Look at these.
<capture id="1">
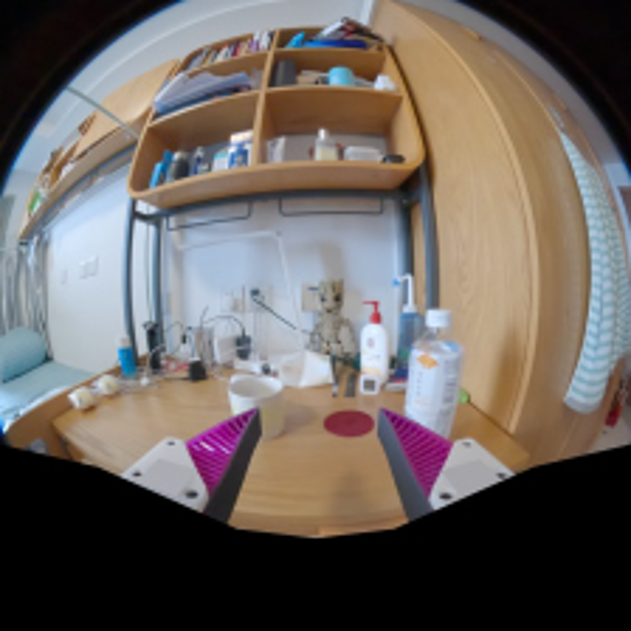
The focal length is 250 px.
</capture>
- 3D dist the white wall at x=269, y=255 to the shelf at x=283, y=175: 280 mm
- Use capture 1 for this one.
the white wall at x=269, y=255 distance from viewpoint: 752 mm
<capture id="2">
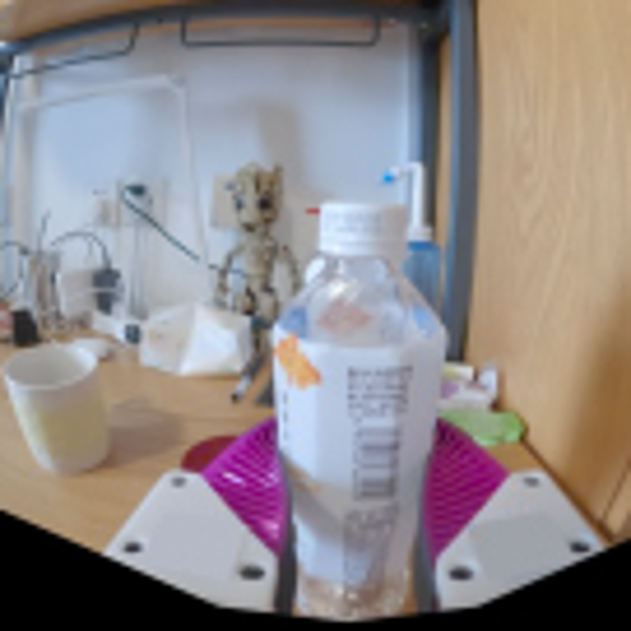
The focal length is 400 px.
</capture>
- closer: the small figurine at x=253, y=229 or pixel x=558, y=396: pixel x=558, y=396
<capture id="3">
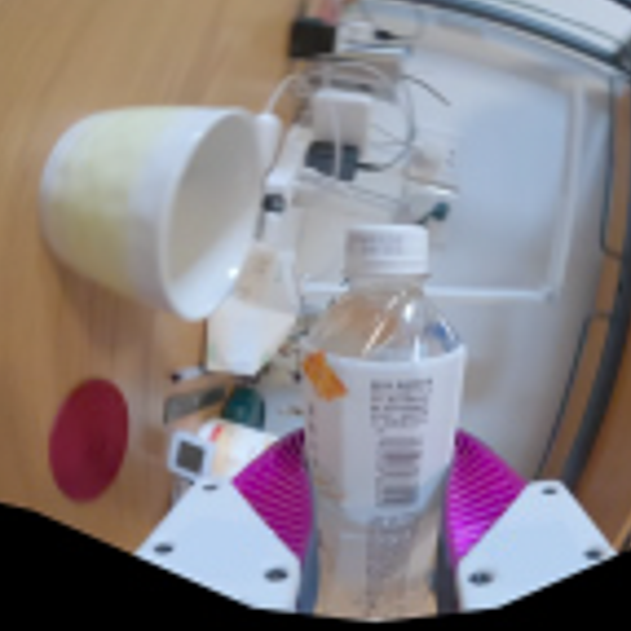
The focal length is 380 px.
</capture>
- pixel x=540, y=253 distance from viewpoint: 512 mm
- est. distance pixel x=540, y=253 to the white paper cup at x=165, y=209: 563 mm
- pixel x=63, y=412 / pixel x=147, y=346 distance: 97 mm
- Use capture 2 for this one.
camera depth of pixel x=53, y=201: 632 mm
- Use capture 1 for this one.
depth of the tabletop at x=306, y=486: 242 mm
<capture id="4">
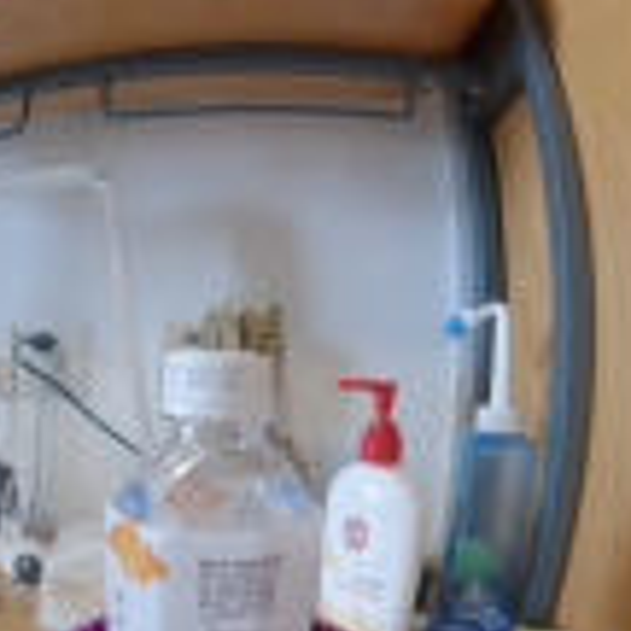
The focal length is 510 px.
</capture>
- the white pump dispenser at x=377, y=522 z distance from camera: 287 mm
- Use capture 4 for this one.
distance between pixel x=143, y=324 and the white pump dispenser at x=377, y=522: 343 mm
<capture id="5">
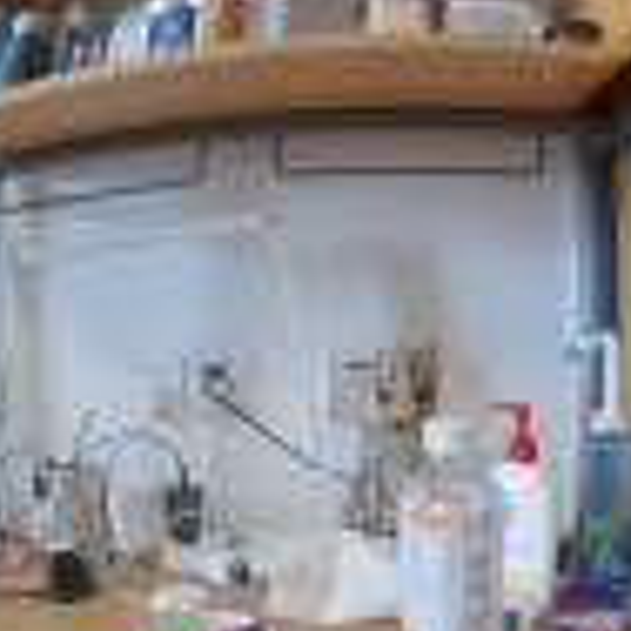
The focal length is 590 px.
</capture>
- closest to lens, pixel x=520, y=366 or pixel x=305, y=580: pixel x=305, y=580
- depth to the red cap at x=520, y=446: 474 mm
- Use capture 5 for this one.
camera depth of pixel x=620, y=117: 543 mm
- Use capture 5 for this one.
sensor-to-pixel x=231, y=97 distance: 572 mm
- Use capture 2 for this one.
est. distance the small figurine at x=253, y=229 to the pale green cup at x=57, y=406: 330 mm
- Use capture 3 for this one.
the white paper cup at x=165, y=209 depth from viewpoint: 107 mm
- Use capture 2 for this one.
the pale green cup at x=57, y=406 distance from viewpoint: 239 mm
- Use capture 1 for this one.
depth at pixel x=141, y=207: 699 mm
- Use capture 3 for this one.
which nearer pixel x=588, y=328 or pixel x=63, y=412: pixel x=63, y=412
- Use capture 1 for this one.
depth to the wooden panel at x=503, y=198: 275 mm
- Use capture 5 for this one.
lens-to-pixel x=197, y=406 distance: 727 mm
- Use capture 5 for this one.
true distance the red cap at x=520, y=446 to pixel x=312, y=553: 208 mm
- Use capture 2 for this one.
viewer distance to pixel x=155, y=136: 604 mm
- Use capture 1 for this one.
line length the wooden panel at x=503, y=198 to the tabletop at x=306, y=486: 505 mm
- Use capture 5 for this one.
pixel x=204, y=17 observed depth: 482 mm
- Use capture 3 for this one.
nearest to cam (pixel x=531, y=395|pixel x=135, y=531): pixel x=135, y=531
